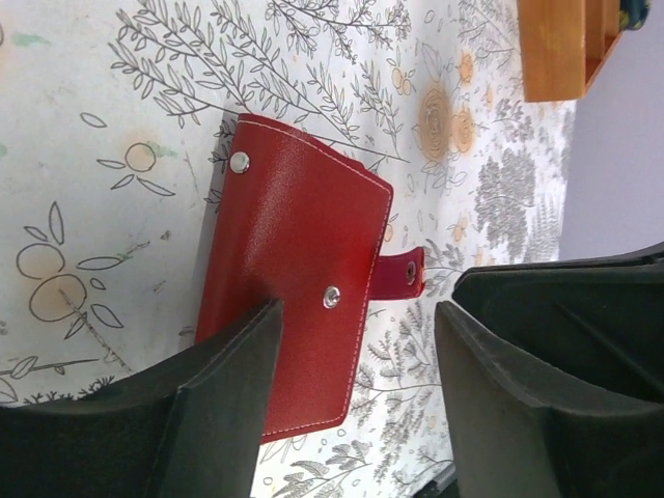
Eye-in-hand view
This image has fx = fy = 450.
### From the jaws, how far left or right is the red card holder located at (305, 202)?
Left by 1.8 centimeters

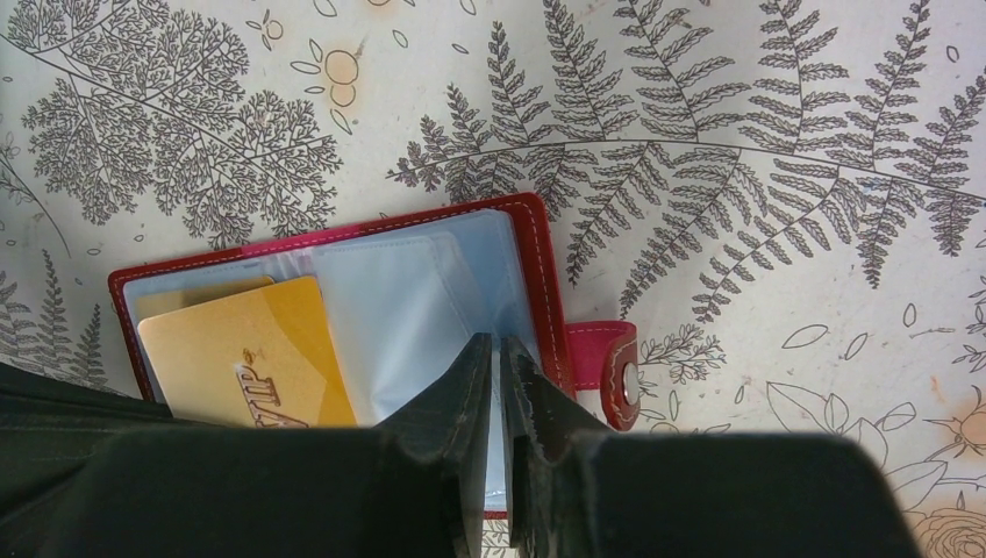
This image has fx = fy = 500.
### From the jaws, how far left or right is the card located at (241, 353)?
Left by 8.1 centimeters

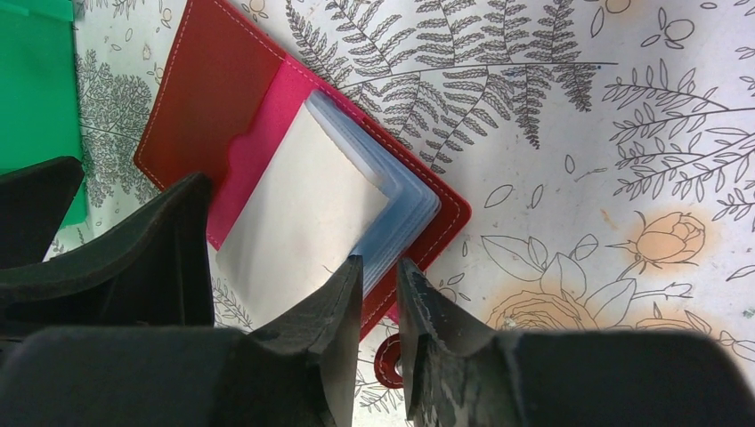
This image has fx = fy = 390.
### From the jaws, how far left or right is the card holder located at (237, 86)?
Left by 6.6 centimeters

